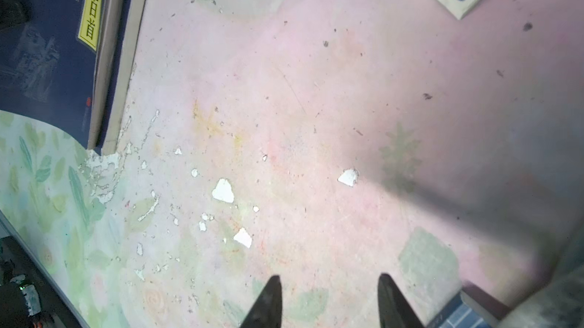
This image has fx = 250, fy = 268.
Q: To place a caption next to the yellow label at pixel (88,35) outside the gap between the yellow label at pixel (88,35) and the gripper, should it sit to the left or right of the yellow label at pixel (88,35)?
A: left
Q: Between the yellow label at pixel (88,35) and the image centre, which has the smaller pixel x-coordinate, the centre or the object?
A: the object
